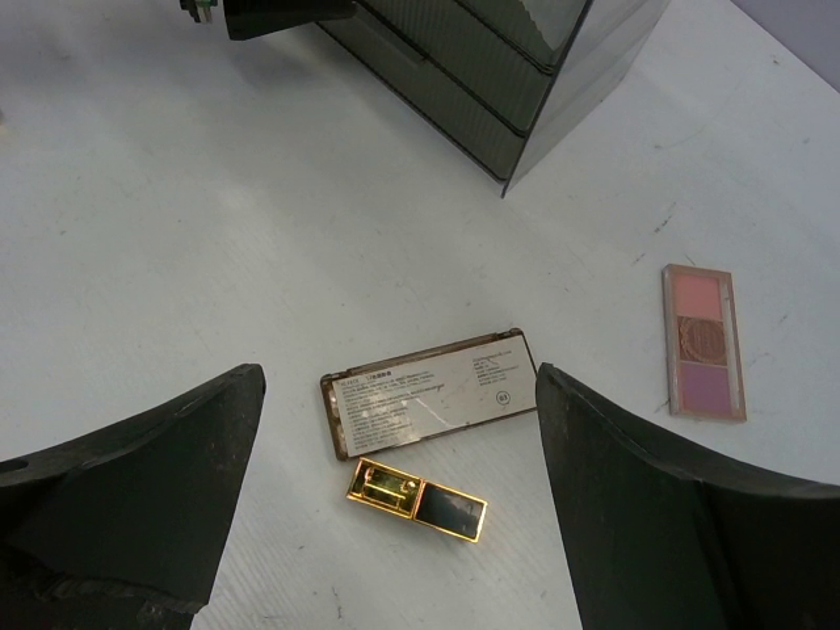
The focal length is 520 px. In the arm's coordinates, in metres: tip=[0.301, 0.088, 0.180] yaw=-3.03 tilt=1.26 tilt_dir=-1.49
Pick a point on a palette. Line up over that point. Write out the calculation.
Palette: at (431, 391)
Going straight down, the gripper lands at: (378, 450)
Error right in the picture ≈ 0.030 m
Error up in the picture ≈ 0.035 m
Picture right, in the arm's axes = (cos(yaw), sin(yaw)) = (cos(-3.03), sin(-3.03)) = (-0.994, -0.111)
Picture up, in the arm's axes = (-sin(yaw), cos(yaw)) = (0.111, -0.994)
Move = error right · picture right + error up · picture up = 0.030 · (-0.994, -0.111) + 0.035 · (0.111, -0.994) = (-0.026, -0.038) m
Goal = tip + move = (0.301, 0.088) + (-0.026, -0.038) = (0.275, 0.050) m
Length of the move = √((-0.026)² + (-0.038)²) = 0.046 m
Lined up before moving (within 0.02 m)? 0.046 ≥ 0.02, so no
